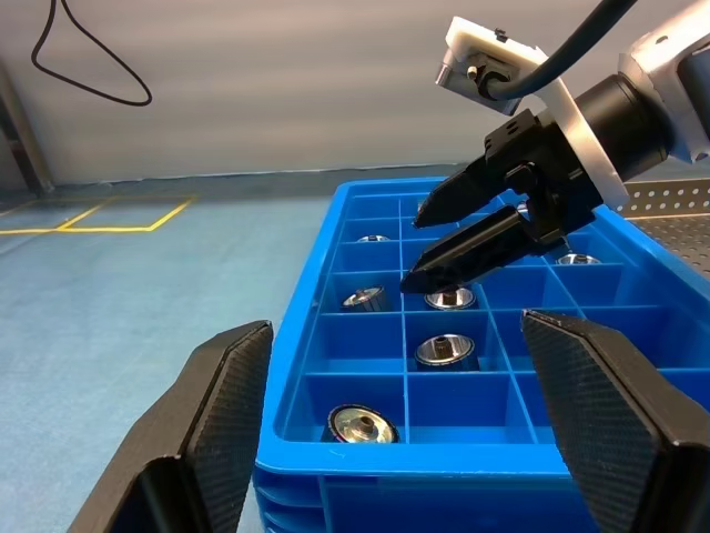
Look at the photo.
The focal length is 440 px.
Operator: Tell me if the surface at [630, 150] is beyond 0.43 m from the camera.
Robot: No
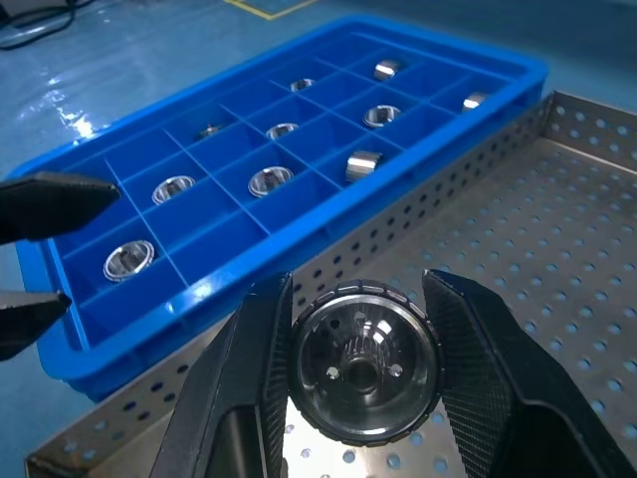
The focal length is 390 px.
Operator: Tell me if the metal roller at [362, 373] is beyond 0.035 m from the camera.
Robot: Yes
